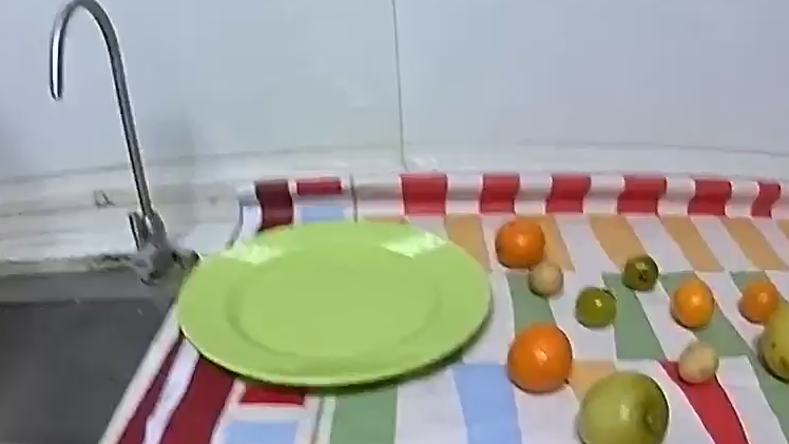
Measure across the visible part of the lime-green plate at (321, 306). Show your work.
Physical span ≈ 21.7 cm
Edges: (178, 304), (489, 304)
Span in the image = 489 - 178 = 311 px
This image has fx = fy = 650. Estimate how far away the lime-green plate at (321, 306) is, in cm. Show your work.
Distance from the camera = focal length * physical span / span in the image = 650 * 21.7 / 311 = 45.4 cm
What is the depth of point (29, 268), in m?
0.61
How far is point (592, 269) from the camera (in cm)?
48.9
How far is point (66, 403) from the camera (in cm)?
62.4
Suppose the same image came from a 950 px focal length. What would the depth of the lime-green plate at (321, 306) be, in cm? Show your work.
Distance from the camera = focal length * physical span / span in the image = 950 * 21.7 / 311 = 66.3 cm
